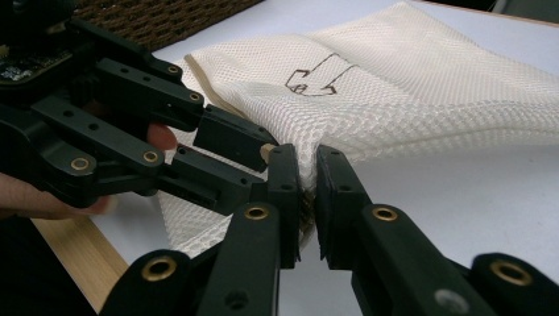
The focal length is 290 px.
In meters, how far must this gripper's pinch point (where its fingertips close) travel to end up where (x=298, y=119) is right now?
0.027

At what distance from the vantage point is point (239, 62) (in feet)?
0.949

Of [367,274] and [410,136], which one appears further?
[410,136]

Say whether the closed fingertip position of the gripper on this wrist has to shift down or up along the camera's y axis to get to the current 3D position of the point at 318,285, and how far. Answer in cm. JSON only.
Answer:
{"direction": "down", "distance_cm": 6.3}

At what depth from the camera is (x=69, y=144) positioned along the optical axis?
103 mm

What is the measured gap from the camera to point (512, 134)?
165 mm

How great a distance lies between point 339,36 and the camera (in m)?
0.350

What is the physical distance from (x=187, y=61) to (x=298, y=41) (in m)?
0.123

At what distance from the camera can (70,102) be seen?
0.128m

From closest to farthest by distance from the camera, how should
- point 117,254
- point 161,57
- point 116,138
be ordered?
point 116,138, point 117,254, point 161,57

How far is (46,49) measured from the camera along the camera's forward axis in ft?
0.387

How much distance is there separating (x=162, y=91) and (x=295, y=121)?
0.210 ft

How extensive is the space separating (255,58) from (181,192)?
222 mm

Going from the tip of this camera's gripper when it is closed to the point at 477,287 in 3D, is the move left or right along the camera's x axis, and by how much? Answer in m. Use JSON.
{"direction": "right", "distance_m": 0.030}

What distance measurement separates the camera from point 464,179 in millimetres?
200

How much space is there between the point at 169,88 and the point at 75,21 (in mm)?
54

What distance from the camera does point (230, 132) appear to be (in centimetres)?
13.3

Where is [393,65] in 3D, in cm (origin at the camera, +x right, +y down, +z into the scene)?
(11.9, -9.7, 29.7)

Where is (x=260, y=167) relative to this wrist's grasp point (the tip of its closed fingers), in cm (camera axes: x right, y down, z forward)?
(-1.8, -0.1, 3.3)

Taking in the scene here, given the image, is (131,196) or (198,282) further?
(131,196)

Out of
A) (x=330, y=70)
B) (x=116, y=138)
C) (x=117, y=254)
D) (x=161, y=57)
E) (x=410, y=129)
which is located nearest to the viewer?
(x=116, y=138)

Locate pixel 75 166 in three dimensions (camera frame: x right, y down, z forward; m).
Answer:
(-0.068, 0.003, 0.095)

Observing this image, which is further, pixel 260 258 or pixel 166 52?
pixel 166 52

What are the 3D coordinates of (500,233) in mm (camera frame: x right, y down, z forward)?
(133, 46, 171)

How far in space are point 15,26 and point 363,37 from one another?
323 millimetres

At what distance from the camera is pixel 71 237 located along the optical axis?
0.202 meters

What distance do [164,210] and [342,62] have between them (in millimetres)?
208
